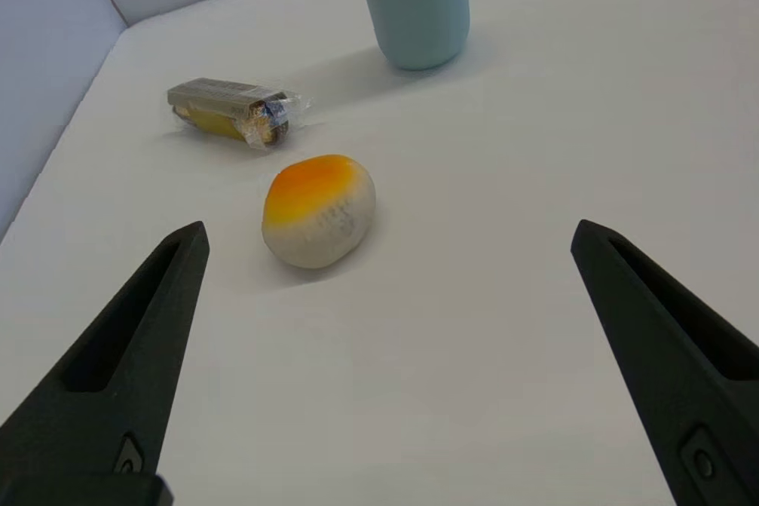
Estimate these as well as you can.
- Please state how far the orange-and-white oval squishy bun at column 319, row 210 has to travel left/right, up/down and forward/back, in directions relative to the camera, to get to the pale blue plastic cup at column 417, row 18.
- Right: 2.3 in / up: 5.3 in / forward: 3.2 in.
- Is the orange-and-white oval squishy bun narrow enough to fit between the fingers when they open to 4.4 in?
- Yes.
